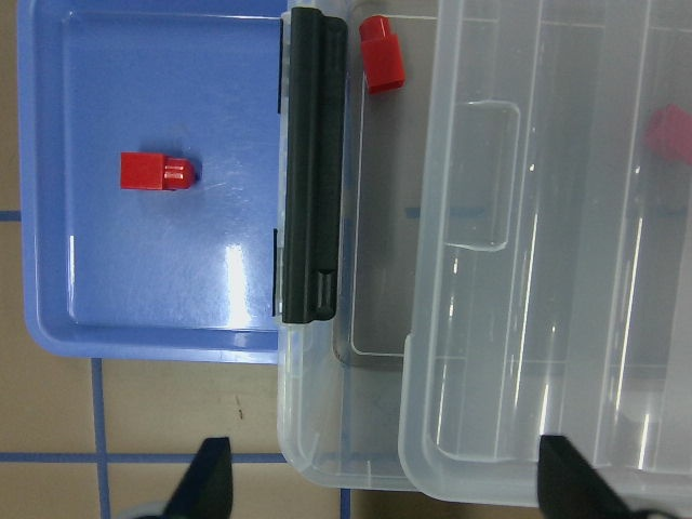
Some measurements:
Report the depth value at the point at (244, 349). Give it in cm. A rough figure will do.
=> Around 45 cm
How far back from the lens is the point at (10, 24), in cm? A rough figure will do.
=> Around 44 cm
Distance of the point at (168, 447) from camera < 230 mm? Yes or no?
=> No
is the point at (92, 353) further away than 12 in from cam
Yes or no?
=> Yes
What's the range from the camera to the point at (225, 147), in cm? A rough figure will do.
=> Around 45 cm
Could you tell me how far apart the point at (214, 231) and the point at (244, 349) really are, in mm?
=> Around 112 mm
